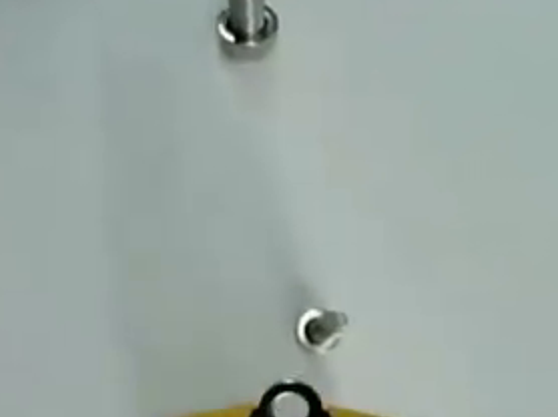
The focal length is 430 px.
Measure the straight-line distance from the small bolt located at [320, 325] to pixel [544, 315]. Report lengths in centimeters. approximately 12.6 cm
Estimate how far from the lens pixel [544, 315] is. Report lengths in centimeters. approximately 19.5 cm
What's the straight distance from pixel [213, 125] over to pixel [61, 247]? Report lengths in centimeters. approximately 10.5 cm
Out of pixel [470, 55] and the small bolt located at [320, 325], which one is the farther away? pixel [470, 55]
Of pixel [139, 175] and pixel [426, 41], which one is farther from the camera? pixel [426, 41]
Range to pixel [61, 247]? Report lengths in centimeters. approximately 20.2 cm
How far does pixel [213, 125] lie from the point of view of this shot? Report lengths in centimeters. approximately 22.6 cm
